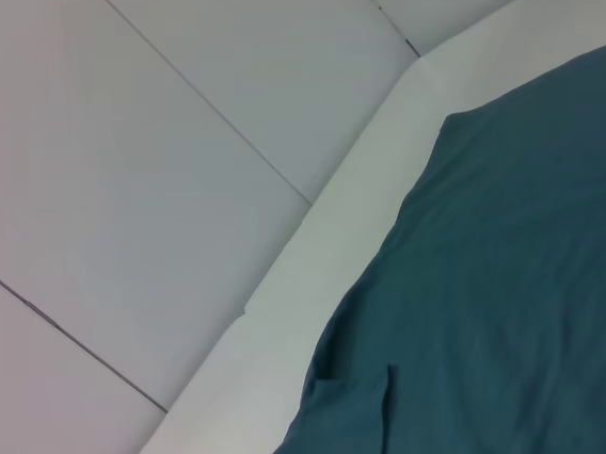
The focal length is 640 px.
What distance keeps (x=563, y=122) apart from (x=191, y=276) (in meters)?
0.526

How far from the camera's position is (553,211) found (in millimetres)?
507

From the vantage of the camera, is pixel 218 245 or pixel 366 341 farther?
pixel 218 245

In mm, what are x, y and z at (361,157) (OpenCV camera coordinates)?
(90, -108, 996)

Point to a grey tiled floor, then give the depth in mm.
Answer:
[121,128], 879 mm

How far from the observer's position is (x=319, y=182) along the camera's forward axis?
105.0cm

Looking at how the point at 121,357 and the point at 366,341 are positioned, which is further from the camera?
the point at 121,357

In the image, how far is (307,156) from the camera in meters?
1.043

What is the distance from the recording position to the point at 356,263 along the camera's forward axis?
28.50 inches

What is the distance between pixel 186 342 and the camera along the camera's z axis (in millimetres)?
884

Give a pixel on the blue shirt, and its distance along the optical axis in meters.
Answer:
(516, 287), 0.471 meters

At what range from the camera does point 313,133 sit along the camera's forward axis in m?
1.054

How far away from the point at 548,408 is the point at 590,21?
1.705 feet

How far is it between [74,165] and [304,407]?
47.6 centimetres

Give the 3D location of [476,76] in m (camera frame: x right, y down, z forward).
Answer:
(0.233, -0.203, 0.871)

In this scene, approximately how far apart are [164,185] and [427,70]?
0.473m

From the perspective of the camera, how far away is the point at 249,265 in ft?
3.133

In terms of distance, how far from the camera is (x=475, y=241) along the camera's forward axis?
1.837 feet

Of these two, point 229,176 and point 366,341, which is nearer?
point 366,341
